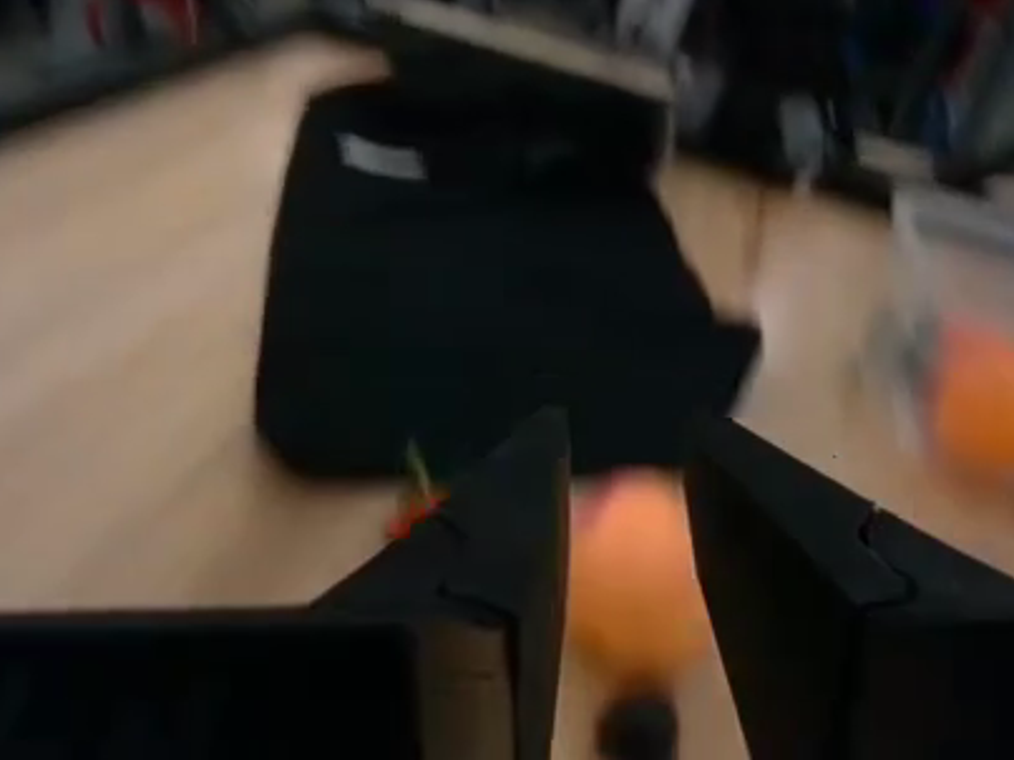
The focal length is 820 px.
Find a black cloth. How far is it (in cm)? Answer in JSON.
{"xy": [486, 293], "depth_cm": 40.1}
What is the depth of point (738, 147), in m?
0.618
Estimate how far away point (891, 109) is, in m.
3.001
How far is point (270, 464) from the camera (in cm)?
28.4
